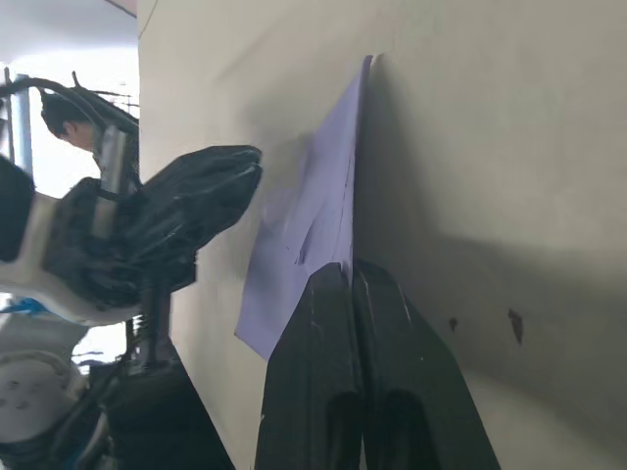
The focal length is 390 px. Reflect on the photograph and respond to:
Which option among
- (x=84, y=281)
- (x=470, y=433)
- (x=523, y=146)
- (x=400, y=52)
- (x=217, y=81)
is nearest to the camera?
(x=470, y=433)

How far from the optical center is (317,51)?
0.15 m

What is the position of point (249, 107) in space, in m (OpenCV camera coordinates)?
(-0.034, -0.067, 0.203)

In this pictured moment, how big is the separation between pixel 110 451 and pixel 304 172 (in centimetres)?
26.4

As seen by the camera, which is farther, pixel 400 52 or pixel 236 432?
pixel 236 432

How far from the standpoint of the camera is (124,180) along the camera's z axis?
17.3 centimetres

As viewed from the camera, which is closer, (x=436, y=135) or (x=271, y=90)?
(x=436, y=135)

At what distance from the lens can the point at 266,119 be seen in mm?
185

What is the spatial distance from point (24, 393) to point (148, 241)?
0.20 meters

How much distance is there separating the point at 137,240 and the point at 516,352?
5.44 inches

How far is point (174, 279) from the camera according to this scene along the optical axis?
16.9 cm

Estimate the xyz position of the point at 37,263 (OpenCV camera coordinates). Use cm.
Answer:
(-11.8, 1.3, 16.1)

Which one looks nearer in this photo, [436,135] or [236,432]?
[436,135]

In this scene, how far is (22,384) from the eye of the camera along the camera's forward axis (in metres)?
0.25

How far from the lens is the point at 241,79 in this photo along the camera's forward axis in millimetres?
212

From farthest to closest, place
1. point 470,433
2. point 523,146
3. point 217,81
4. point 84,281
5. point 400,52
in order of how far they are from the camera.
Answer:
point 217,81, point 84,281, point 400,52, point 523,146, point 470,433

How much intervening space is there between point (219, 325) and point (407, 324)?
0.19 meters

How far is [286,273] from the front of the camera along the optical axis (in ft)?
0.54

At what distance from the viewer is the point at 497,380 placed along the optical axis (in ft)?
0.27

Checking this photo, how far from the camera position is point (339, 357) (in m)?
0.06

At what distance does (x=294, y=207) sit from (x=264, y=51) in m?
0.09

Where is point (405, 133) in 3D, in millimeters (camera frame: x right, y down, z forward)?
(25, -27, 105)
